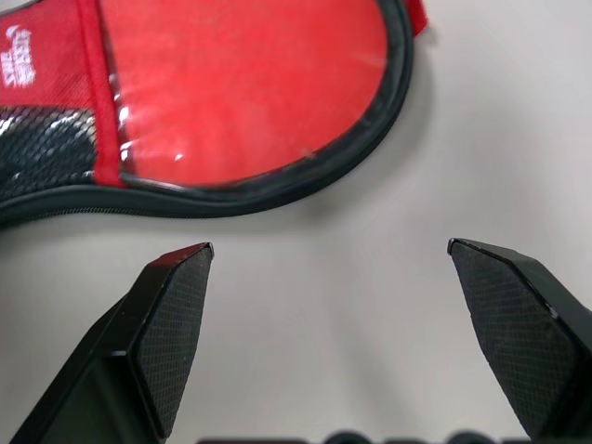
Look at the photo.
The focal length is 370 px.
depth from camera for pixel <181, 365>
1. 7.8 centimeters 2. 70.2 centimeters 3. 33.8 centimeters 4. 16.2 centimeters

1

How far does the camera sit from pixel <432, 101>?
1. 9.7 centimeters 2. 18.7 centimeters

2

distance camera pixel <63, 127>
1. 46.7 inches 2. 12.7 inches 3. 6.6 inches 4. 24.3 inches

3

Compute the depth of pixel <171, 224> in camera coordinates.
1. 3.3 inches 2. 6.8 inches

2

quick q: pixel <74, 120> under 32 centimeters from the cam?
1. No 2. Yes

2

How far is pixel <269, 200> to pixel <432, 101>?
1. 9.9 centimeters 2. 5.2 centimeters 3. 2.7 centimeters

1

